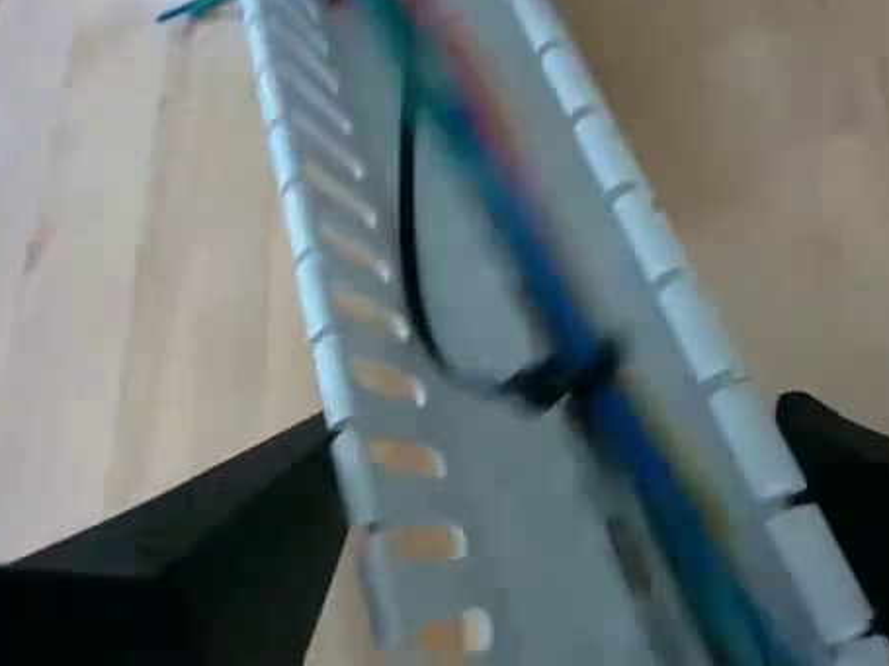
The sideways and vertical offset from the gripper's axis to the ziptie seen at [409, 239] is 0.03 m to the left and 0.02 m up.
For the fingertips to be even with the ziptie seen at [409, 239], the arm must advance 0.05 m.
